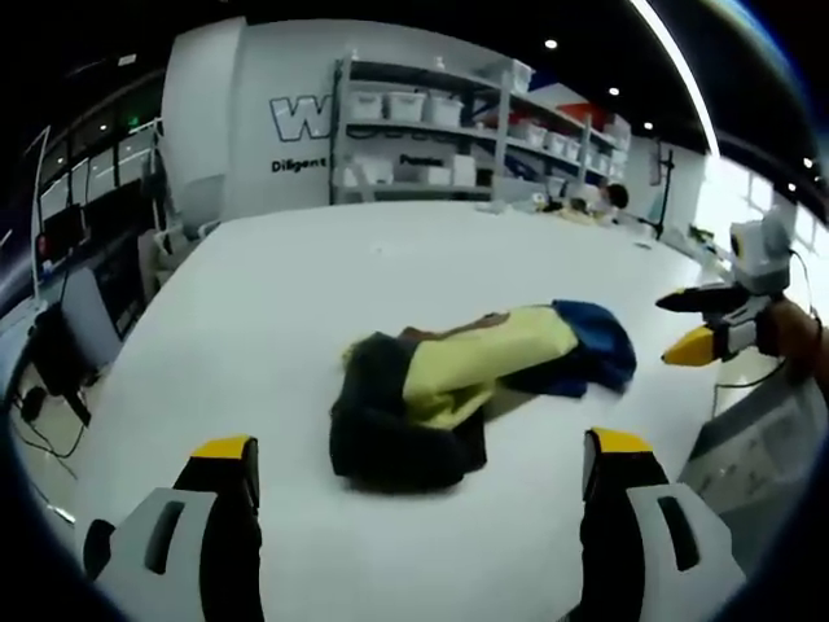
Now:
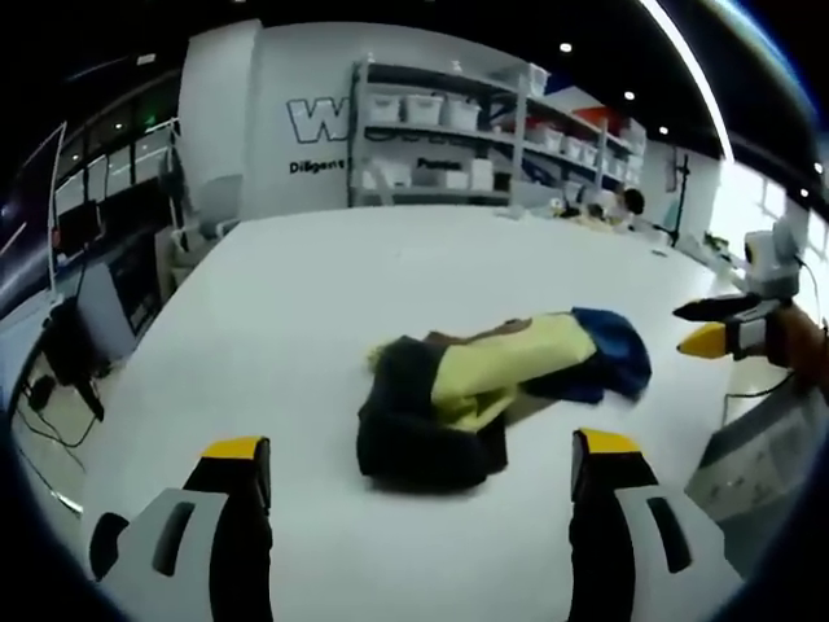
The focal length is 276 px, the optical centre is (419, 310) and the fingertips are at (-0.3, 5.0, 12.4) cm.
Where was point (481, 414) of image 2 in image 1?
[457, 410]
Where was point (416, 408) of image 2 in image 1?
[387, 406]
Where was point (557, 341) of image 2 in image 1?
[537, 334]
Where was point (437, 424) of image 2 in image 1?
[408, 422]
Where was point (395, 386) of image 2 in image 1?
[367, 384]
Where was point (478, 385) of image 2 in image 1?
[453, 381]
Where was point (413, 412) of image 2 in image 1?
[384, 409]
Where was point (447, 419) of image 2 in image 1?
[419, 416]
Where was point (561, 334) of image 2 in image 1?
[541, 328]
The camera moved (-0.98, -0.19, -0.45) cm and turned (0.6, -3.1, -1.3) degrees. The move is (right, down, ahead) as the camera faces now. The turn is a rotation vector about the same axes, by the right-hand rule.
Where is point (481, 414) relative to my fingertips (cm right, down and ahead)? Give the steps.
Match in image 1: (457, 410)
Lens distortion: too large to triangulate
Depth by eye ≈ 19.4 cm
Right of the camera ≈ 4.6 cm
Down from the camera ≈ 7.8 cm
Offset = (right, down, depth) − fingertips = (4.6, 7.8, 19.4) − (-0.3, 5.0, 12.4) = (4.9, 2.8, 7.0) cm
Between the fingers? no
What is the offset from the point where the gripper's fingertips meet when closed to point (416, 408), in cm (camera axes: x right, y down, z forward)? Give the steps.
Match in image 1: (387, 406)
Lens distortion: small
With the camera's turn undone = (387, 406) rotated by (-0.6, 3.1, 1.3) degrees = (400, 408)
Shift in x = 400 − 416 = -16 px
Pixels from centre = 400 − 419 = -19 px
Depth = (focal length × move right − pixels from centre × move ahead) / shift = (276 × (-0.98) − (-19) × (-0.45)) / (-16) = (-270.48 − 8.55) / (-16) = -279.03 / (-16) = 17.4 cm
Right of the camera ≈ -0.2 cm
Down from the camera ≈ 6.5 cm
Offset = (right, down, depth) − fingertips = (-0.2, 6.5, 17.4) − (-0.3, 5.0, 12.4) = (0.1, 1.5, 5.0) cm
Between the fingers? no
